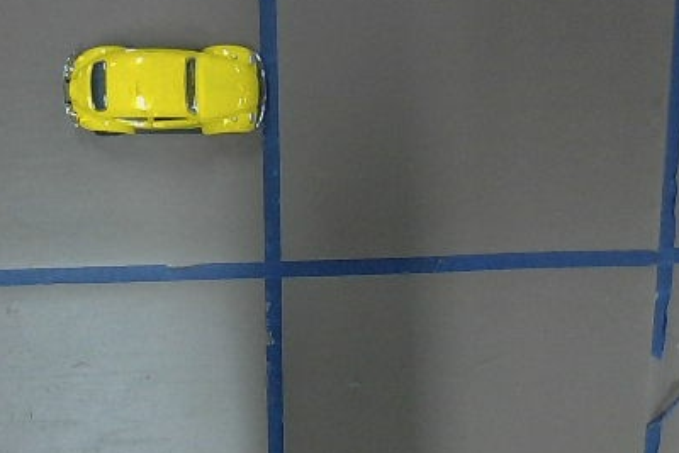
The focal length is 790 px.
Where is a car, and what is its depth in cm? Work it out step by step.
Position in the image: (124, 90)
Opposite edges: (65, 89), (265, 89)
Size in pixels = 265 - 65 = 200 px
True size ≈ 11.4 cm
Distance = focal length · true size / size in pixels = 790 · 11.4 / 200 = 45.0 cm
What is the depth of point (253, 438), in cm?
49.9
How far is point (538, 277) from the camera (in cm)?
48.5
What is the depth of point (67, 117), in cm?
46.1
